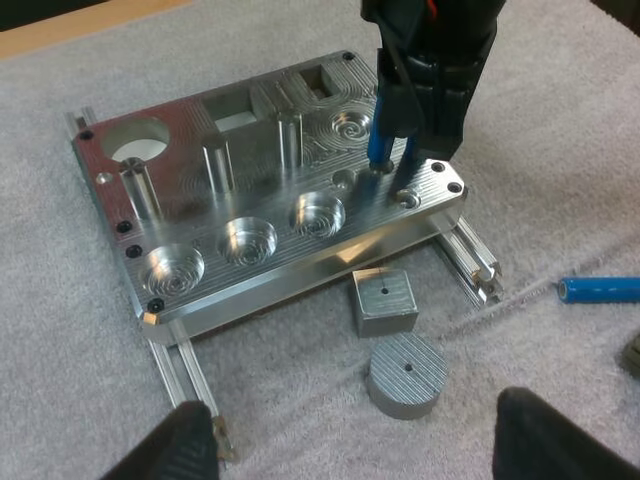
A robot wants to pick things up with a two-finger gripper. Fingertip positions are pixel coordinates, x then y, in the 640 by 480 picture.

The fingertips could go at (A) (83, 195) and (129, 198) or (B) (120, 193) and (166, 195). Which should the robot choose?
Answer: B

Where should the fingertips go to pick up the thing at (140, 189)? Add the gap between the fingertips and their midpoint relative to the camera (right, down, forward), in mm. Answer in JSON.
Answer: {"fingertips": [[112, 205], [170, 188]], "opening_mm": 39, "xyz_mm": [-127, -36, 409]}

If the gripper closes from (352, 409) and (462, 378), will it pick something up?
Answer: Yes

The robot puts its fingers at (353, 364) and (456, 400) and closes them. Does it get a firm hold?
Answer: Yes

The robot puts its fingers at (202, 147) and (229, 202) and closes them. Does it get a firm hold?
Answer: Yes

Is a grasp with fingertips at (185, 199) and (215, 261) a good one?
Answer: No

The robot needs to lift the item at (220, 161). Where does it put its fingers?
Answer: [[192, 177], [246, 168]]

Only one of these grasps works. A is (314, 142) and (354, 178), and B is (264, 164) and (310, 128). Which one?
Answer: B

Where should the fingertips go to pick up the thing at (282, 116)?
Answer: [[263, 149], [316, 148]]

